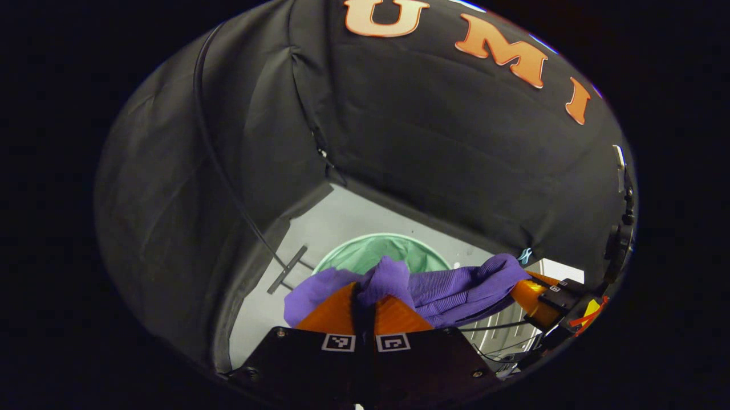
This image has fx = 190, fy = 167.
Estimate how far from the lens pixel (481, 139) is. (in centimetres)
64.6cm
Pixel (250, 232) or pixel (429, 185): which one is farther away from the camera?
pixel (429, 185)
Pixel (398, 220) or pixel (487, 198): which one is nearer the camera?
pixel (487, 198)
